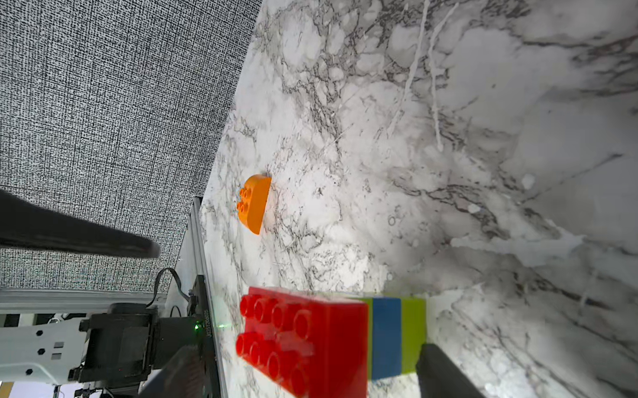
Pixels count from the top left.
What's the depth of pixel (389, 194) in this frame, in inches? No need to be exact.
7 inches or so.

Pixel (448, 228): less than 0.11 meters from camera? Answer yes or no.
no

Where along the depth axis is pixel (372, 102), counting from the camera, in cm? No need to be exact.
Roughly 21 centimeters.

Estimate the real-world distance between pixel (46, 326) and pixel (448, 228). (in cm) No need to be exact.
That's roughly 43 centimeters.

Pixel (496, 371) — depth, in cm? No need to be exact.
12 centimeters, roughly.

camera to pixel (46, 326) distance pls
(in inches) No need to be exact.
It's roughly 12 inches from the lens.

